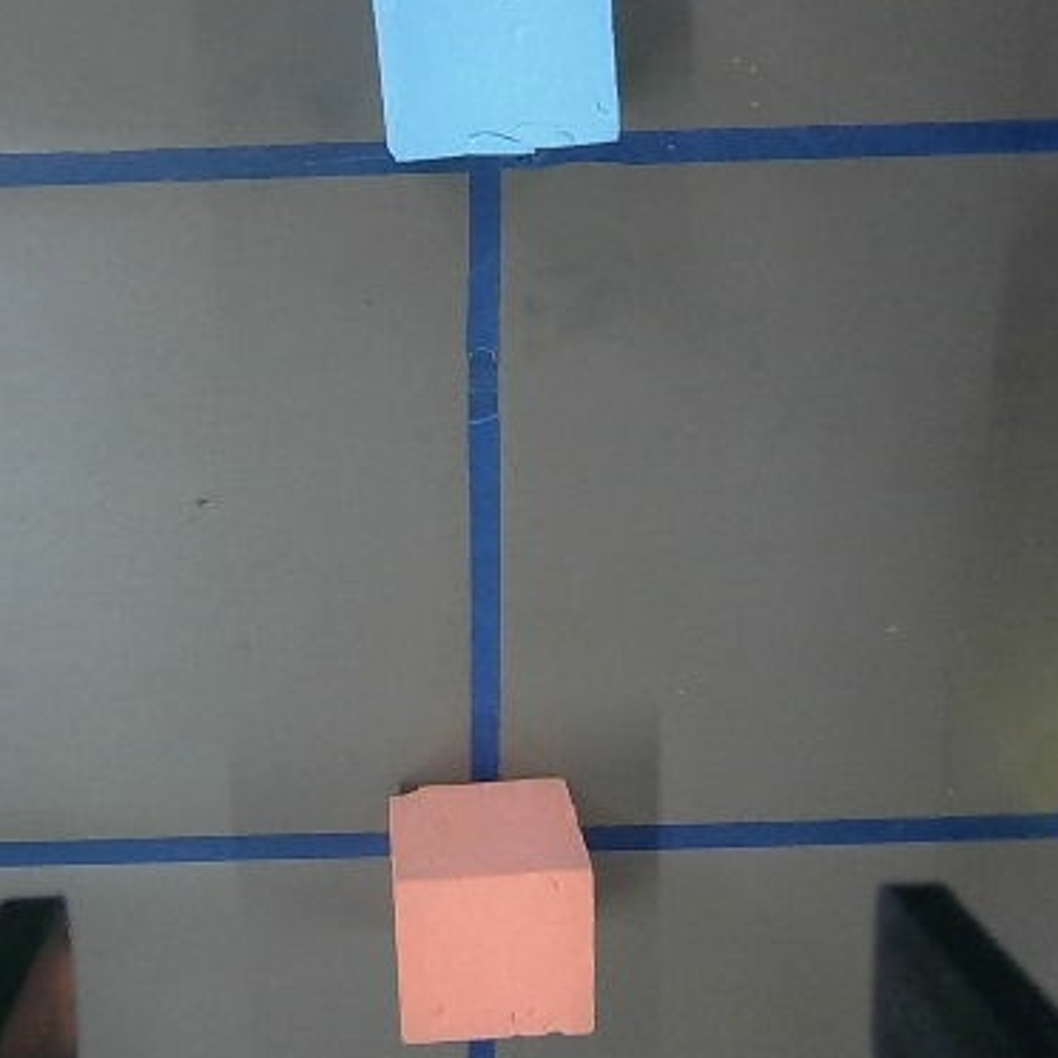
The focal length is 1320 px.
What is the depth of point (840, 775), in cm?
46.0
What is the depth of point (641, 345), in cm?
42.0
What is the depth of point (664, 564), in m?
0.440
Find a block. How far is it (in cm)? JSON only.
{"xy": [490, 857], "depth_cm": 41.2}
